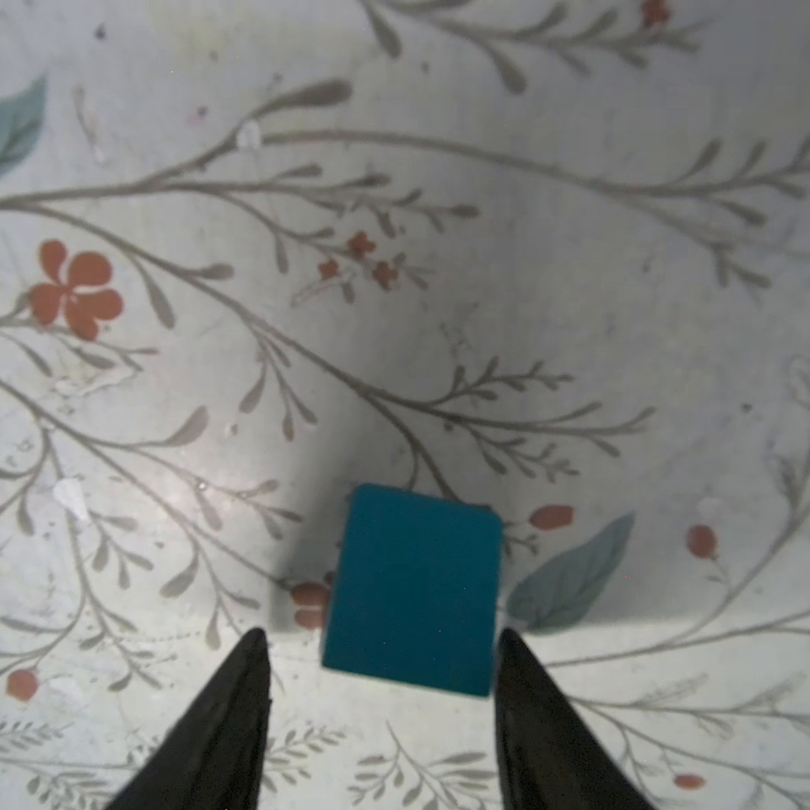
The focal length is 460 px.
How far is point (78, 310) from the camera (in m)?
0.078
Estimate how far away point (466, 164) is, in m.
0.069
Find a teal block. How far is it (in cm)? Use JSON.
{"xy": [414, 600], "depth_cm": 8.4}
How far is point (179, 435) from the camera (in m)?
0.086
